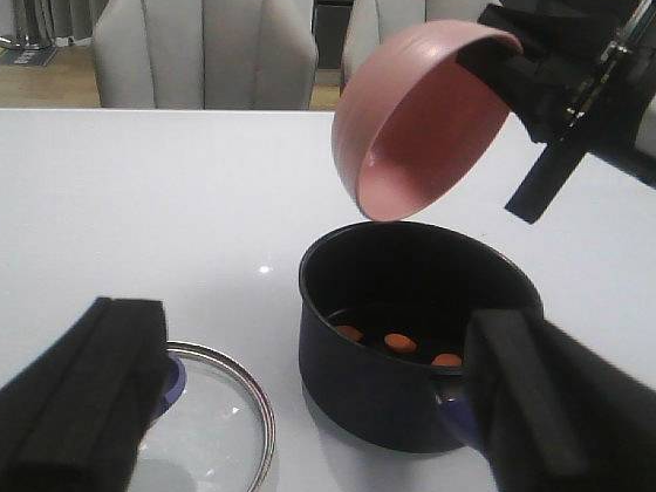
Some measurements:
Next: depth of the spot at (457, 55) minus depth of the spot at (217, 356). -114mm
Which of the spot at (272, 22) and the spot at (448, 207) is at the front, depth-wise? The spot at (448, 207)
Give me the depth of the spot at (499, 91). 320mm
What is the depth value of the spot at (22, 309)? 476mm
